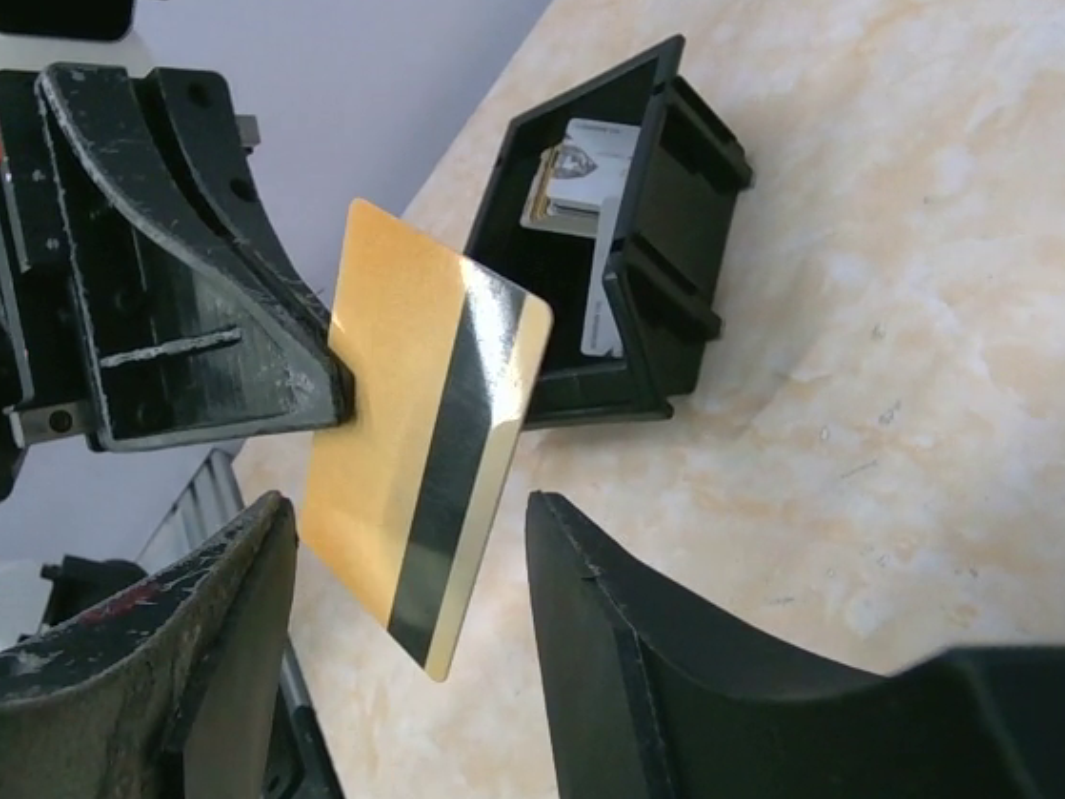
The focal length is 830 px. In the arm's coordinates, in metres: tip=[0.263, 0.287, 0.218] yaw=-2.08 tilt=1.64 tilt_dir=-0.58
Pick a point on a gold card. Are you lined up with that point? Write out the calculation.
Gold card: at (439, 328)
Spot straight below the gripper: (455, 530)
Offset right in the image ≈ 0.019 m
Offset up in the image ≈ 0.024 m
Image right, in the arm's axes = (cos(yaw), sin(yaw)) = (cos(-2.08), sin(-2.08)) = (-0.487, -0.873)
Image up, in the arm's axes = (-sin(yaw), cos(yaw)) = (0.873, -0.487)
Move = offset right * image right + offset up * image up = 0.019 * (-0.487, -0.873) + 0.024 * (0.873, -0.487) = (0.012, -0.028) m
New position = tip + move = (0.263, 0.287) + (0.012, -0.028) = (0.275, 0.259) m
Distance to move = sqrt(0.012^2 + (-0.028)^2) = 0.030 m
Lined up (within 0.02 m)? 0.030 >= 0.02, so no
